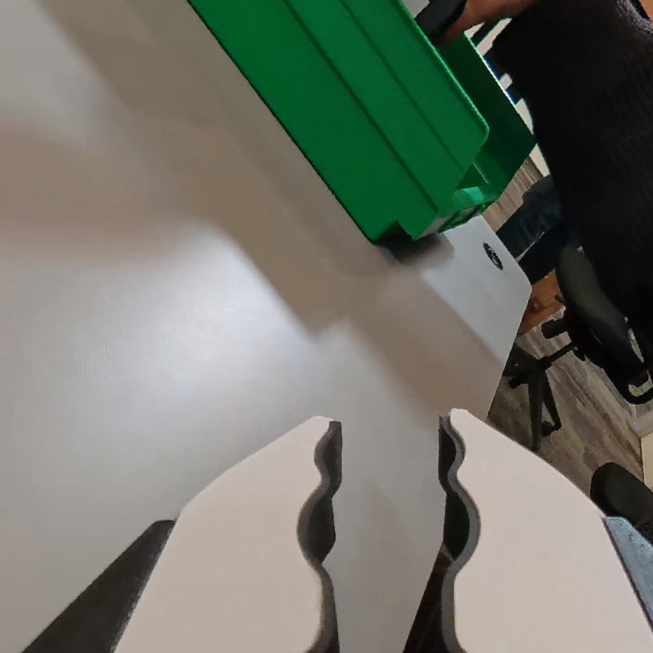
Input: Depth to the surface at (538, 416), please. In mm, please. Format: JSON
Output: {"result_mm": 2117}
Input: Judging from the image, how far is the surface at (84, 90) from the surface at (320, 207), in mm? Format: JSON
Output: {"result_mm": 143}
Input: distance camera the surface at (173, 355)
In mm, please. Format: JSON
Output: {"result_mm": 217}
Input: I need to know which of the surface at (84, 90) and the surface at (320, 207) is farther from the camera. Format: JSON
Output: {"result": "surface at (320, 207)"}
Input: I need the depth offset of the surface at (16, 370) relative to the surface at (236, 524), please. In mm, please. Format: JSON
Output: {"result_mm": 82}
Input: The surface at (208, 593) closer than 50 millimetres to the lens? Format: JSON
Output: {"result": false}
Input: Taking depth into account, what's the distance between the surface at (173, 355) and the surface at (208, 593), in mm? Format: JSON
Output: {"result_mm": 148}
